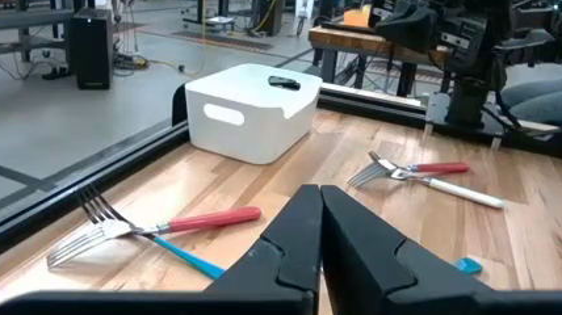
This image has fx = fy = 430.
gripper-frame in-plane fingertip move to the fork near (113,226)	left by 0.167 m / down by 0.160 m
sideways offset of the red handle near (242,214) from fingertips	left by 0.052 m
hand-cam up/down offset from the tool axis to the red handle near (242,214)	down by 0.168 m
